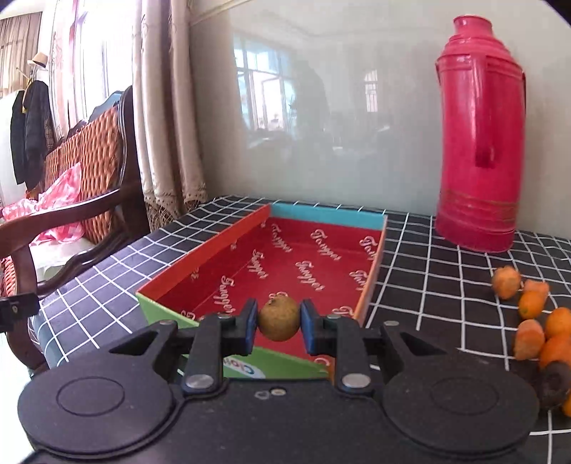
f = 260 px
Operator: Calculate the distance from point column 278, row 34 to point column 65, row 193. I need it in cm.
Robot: 101.1 cm
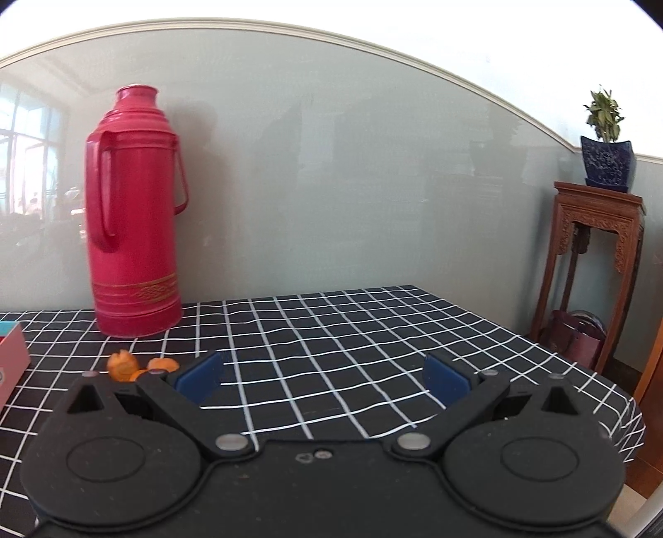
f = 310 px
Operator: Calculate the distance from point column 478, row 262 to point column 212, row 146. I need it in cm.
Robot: 71.7 cm
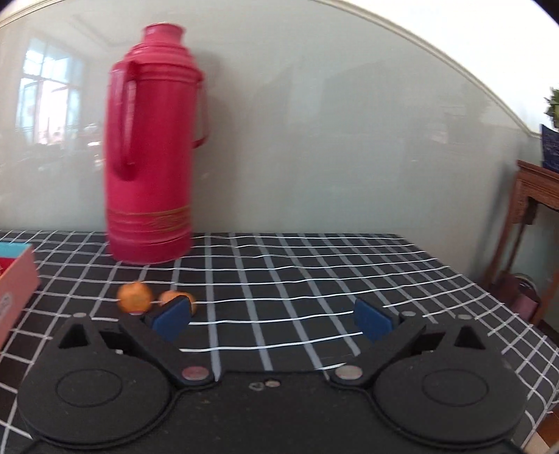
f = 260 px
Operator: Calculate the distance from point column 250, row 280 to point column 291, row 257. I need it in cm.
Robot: 10.3 cm
